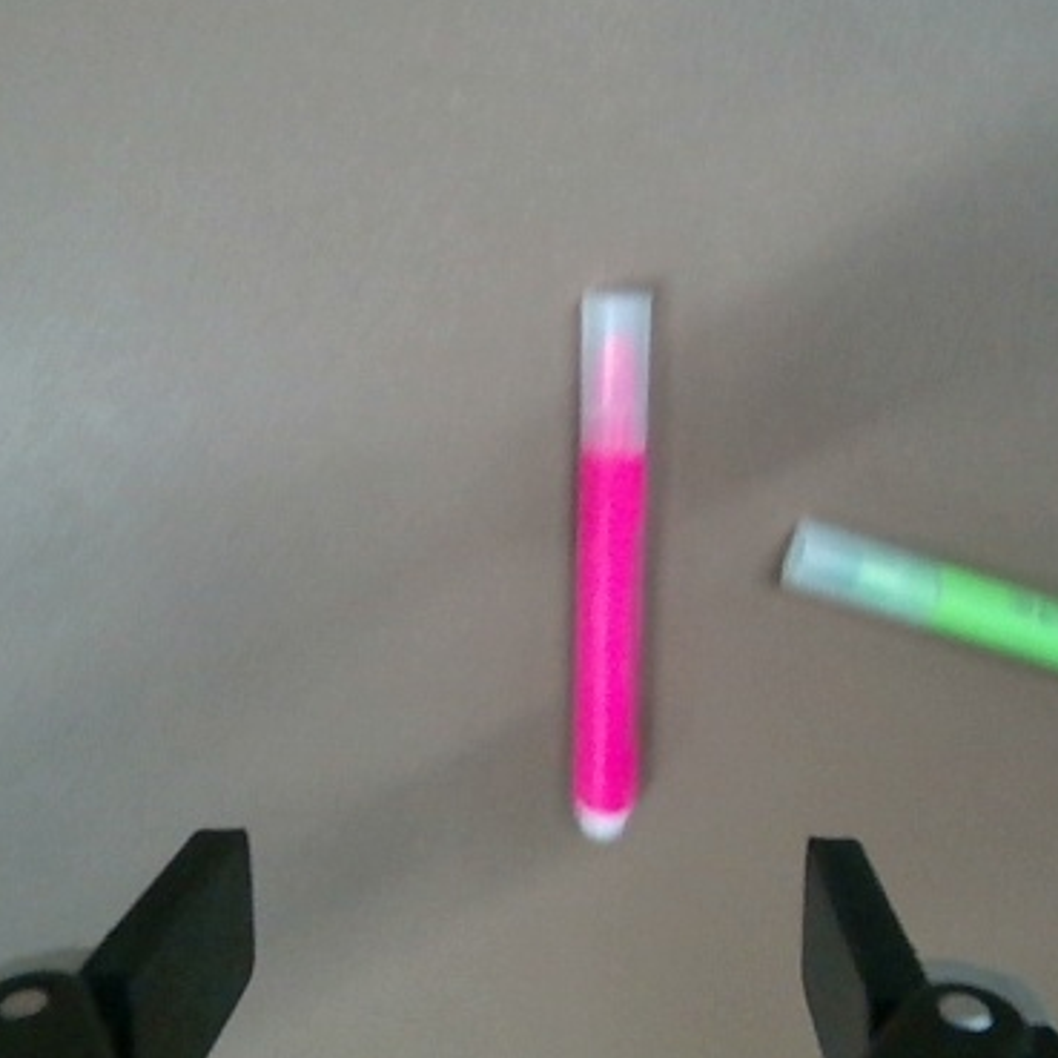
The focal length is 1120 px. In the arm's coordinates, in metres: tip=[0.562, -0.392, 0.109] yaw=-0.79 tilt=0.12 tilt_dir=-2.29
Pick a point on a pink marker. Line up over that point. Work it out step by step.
Pink marker: pixel (612, 597)
Where the gripper would land: (549, 654)
Offset right in the picture ≈ 0.015 m
Offset up in the picture ≈ 0.018 m
Picture right, in the arm's axes = (cos(yaw), sin(yaw)) = (cos(-0.79), sin(-0.79)) = (0.704, -0.710)
Picture up, in the arm's axes = (-sin(yaw), cos(yaw)) = (0.710, 0.704)
Move = offset right × picture right + offset up × picture up = 0.015 × (0.704, -0.710) + 0.018 × (0.710, 0.704) = (0.023, 0.002) m
Target = tip + move = (0.562, -0.392) + (0.023, 0.002) = (0.585, -0.390) m
Distance to move = √(0.023² + 0.002²) = 0.023 m
Lined up already (within 0.02 m)? 0.023 ≥ 0.02, so no
